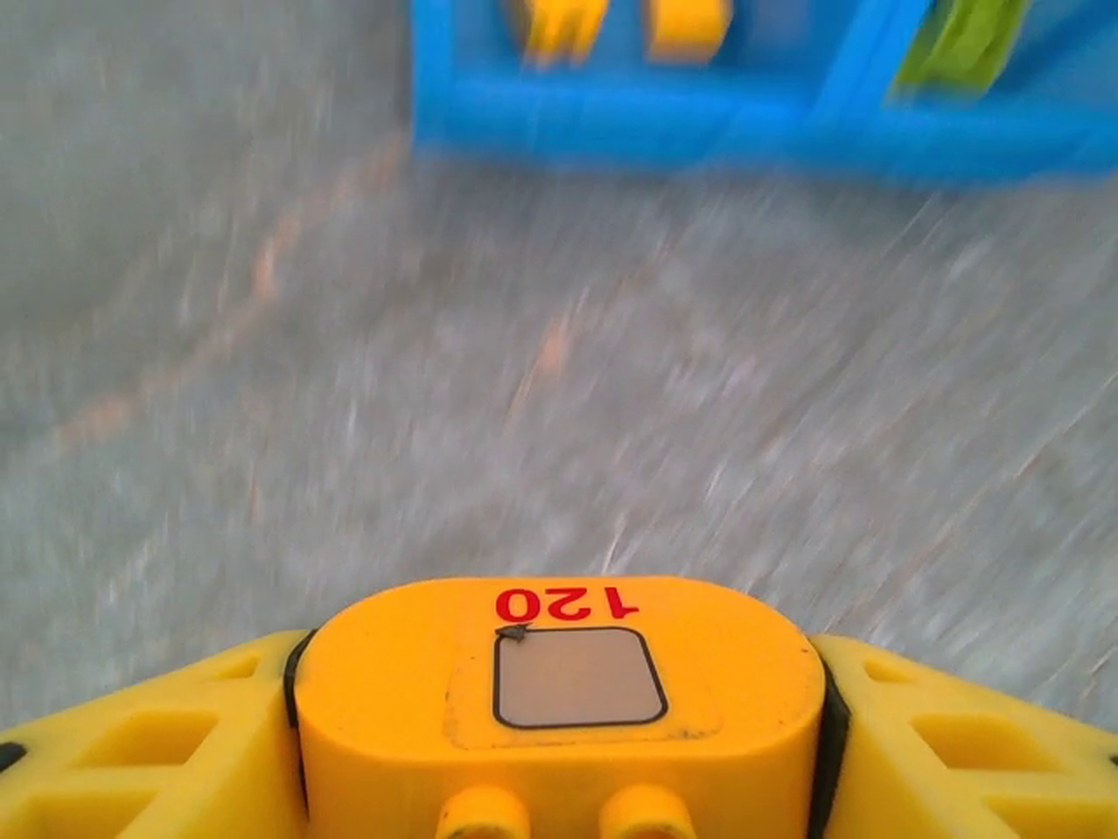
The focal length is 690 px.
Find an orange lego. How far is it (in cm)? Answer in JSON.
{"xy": [699, 619], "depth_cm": 8.3}
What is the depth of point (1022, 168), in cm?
29.2
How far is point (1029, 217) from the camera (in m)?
0.332
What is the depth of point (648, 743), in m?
0.064
